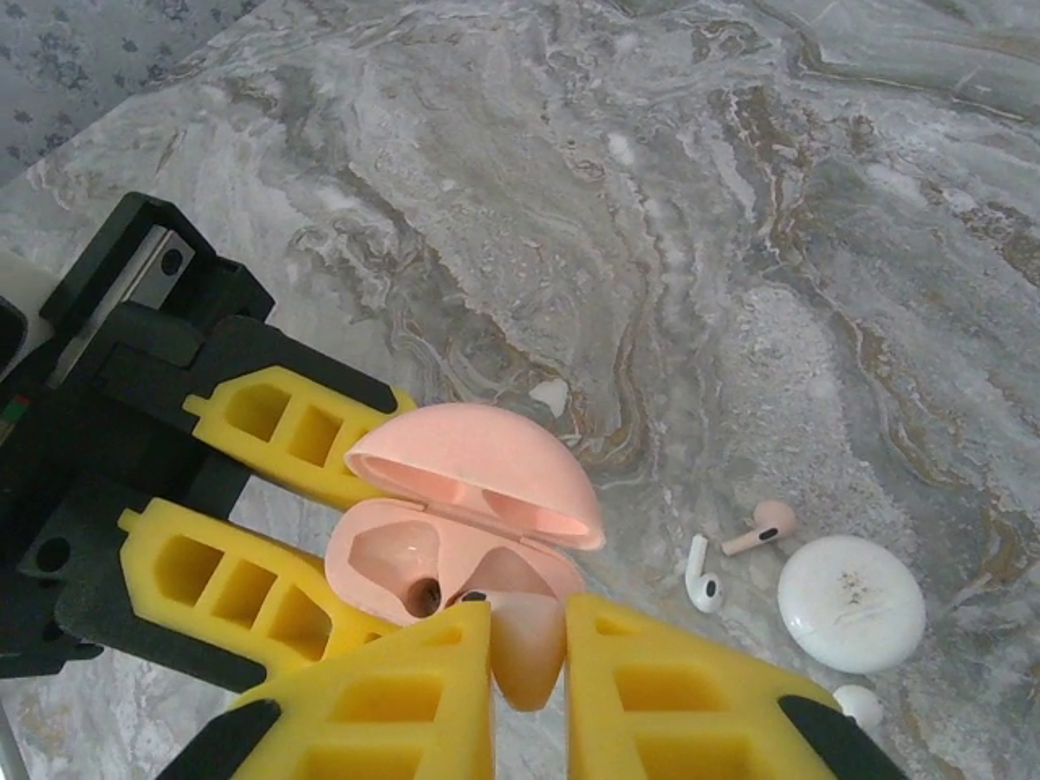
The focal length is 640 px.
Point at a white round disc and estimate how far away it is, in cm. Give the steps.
Pixel: (850, 603)
Endpoints: (806, 651), (898, 559)
Size in the image = sqrt((898 - 806)^2 + (651 - 559)^2) = 130 px
Actual size: about 4.8 cm
Distance from the camera = focal length * actual size / size in the image = 640 * 4.8 / 130 = 23.6 cm
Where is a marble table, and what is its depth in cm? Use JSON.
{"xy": [732, 212], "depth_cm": 35.5}
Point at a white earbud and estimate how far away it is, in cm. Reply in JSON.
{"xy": [702, 577], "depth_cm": 25.6}
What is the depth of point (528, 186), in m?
0.401
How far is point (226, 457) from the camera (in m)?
0.144
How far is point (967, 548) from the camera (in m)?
0.247
